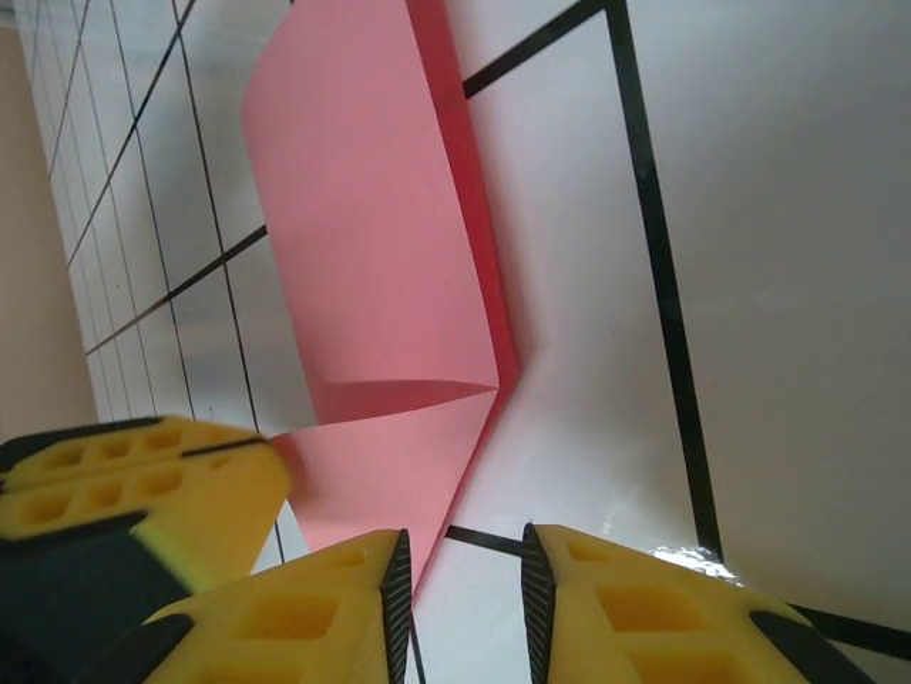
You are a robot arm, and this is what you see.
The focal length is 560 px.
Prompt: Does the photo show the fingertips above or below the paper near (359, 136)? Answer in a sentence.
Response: In the photo, the fingertips are below the paper near (359, 136).

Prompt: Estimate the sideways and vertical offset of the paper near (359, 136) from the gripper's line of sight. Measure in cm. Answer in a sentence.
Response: The end effector points straight at the paper near (359, 136) after shifting 2.7 centimeters to the left and 5.7 centimeters up.

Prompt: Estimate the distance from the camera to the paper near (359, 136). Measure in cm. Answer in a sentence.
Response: In this image, the depth of the paper near (359, 136) is roughly 14.3 centimeters.

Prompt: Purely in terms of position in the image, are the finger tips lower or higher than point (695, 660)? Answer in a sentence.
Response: In the image, the finger tips appear higher than point (695, 660).

